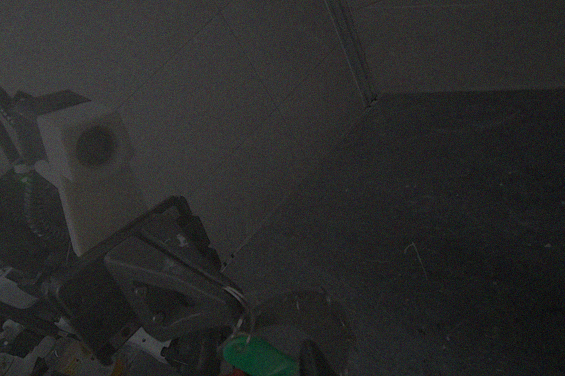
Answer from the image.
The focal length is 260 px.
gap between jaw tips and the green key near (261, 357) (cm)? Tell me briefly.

The straight-line distance between the gripper tips and the green key near (261, 357) is 3 centimeters.

